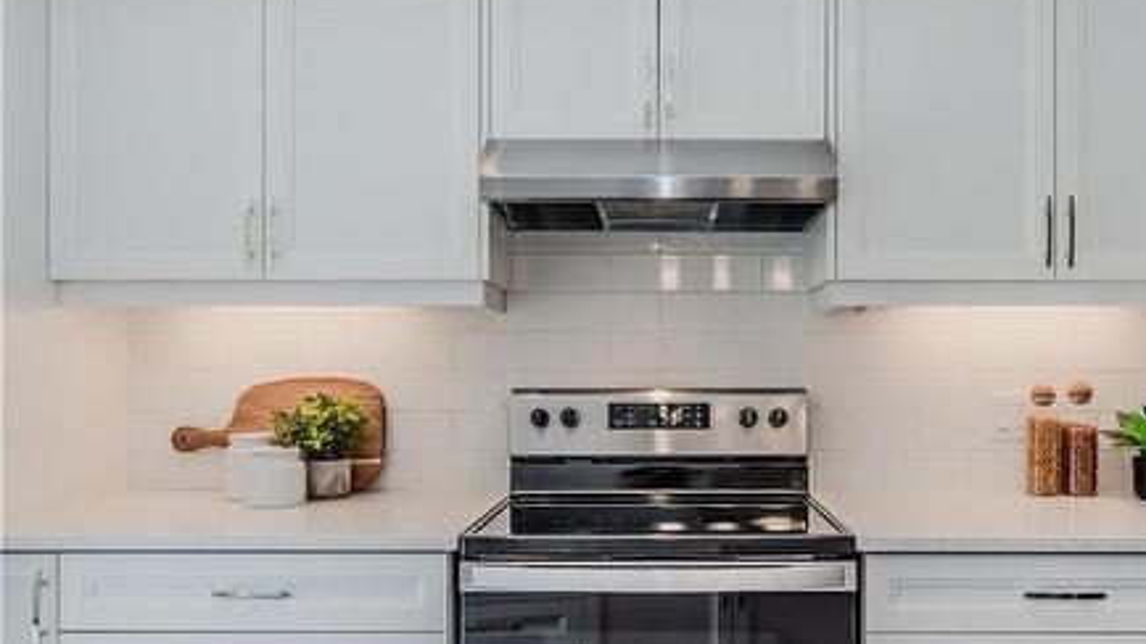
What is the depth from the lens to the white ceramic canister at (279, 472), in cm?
250.6
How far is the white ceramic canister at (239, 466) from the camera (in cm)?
258.6
